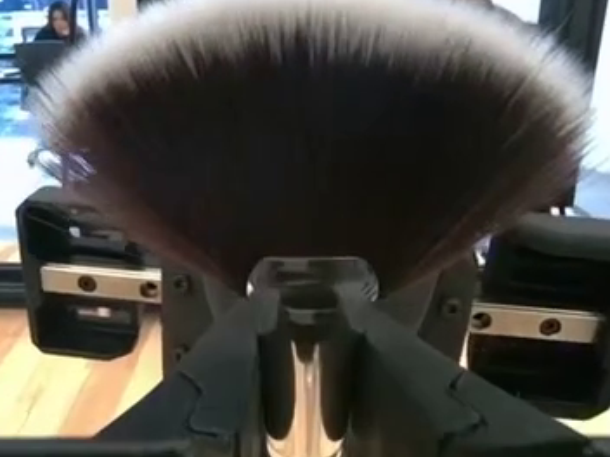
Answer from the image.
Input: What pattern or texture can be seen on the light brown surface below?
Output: Wood grain
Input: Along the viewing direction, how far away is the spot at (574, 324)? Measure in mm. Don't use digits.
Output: One hundred sixty-seven millimetres
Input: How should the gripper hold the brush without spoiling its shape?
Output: Grip it by the handle and avoid squashing the soft bristles.
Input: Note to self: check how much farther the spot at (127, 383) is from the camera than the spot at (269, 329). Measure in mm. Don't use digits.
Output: Three hundred fifty-seven millimetres
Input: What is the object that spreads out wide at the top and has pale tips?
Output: It is a fan-shaped brush with dark bristles.
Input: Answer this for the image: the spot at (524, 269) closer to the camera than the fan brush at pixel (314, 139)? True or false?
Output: False
